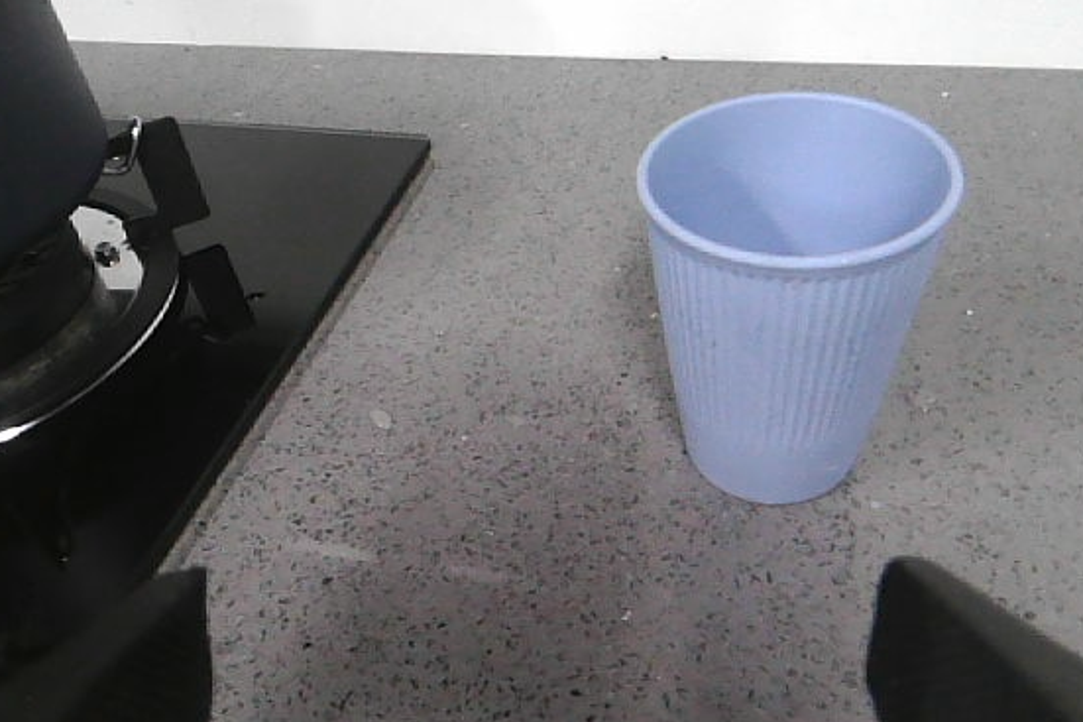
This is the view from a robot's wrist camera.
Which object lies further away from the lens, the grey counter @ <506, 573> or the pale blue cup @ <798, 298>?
The grey counter

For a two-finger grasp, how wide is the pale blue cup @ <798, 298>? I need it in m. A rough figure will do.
0.07 m

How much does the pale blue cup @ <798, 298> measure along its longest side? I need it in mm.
119 mm

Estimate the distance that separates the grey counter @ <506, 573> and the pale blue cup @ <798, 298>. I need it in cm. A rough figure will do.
13 cm

